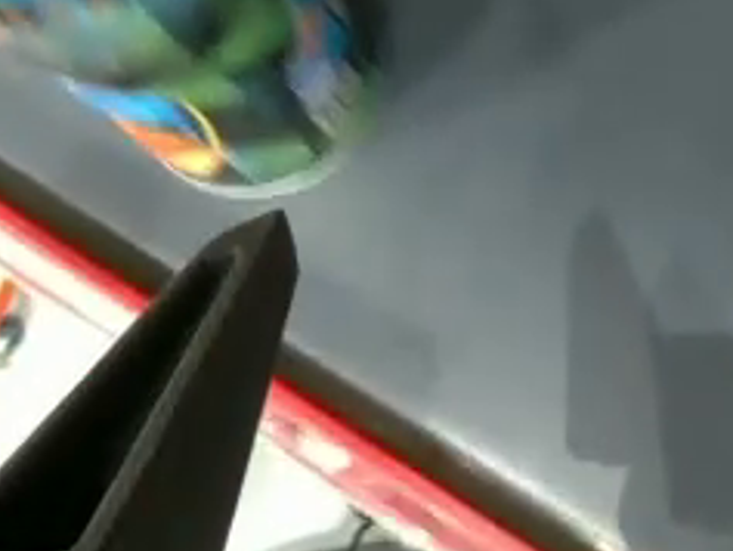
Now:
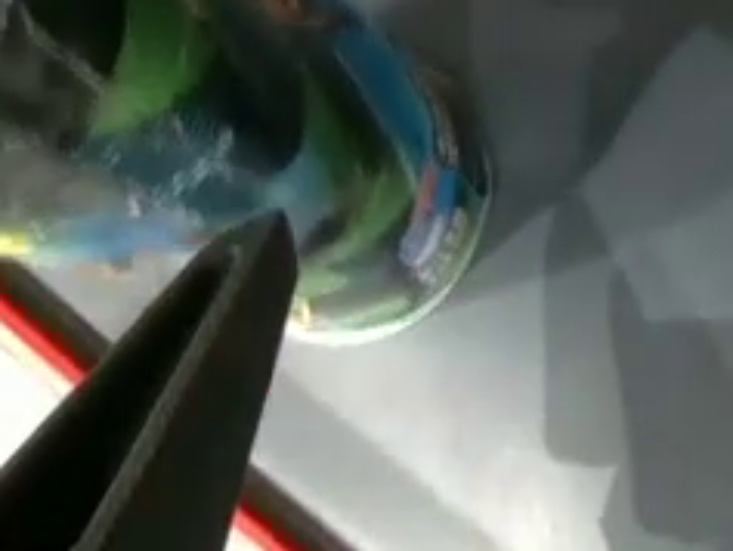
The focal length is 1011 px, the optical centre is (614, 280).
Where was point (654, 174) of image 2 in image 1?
[532, 18]
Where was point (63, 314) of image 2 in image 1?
[21, 190]
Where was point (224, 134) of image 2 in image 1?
out of view
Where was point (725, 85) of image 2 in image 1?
out of view
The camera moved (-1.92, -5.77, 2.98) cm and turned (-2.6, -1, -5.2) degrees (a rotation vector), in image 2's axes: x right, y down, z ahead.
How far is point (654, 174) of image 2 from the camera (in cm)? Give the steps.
Match in image 1: (532, 18)
Lens distortion: small
Corrected for the turn = (532, 18) rotated by (2.6, 1, 5.2) degrees = (575, -37)
Disparity in y = -37 − 174 = -211 px
Pixels from centre = -37 − 280 = -317 px
Depth = (focal length × move down − pixels from centre × move ahead) ÷ disparity = (1011 × (-5.77) − (-317) × 2.98) ÷ (-211) = (-5833.47 − (-944.66)) ÷ (-211) = -4888.81 ÷ (-211) = 23.2 cm
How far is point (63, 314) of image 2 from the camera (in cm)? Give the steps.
Match in image 1: (21, 190)
Lens distortion: small
Corrected for the turn = (21, 190) rotated by (2.6, 1, 5.2) degrees = (53, 92)
Disparity in y = 92 − 314 = -222 px
Pixels from centre = 92 − 280 = -188 px
Depth = (focal length × move down − pixels from centre × move ahead) ÷ disparity = (1011 × (-5.77) − (-188) × 2.98) ÷ (-222) = (-5833.47 − (-560.24)) ÷ (-222) = -5273.23 ÷ (-222) = 23.8 cm
